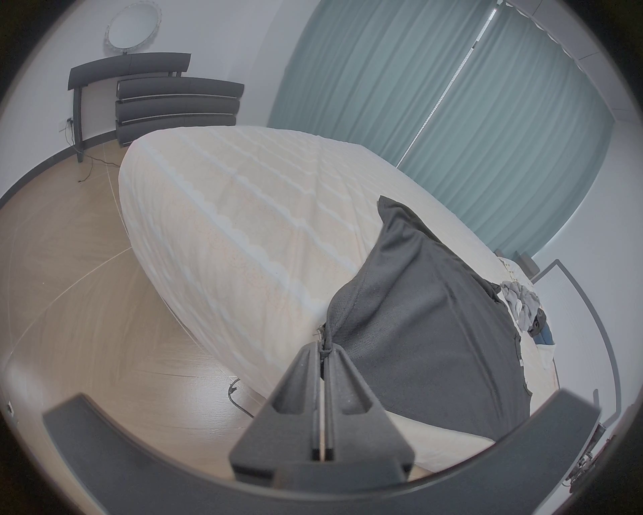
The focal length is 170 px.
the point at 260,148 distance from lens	0.328 metres
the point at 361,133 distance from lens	1.417 metres
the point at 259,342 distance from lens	0.141 metres
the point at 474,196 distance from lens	1.176 metres
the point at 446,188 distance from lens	1.287 metres
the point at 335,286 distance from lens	0.179 metres
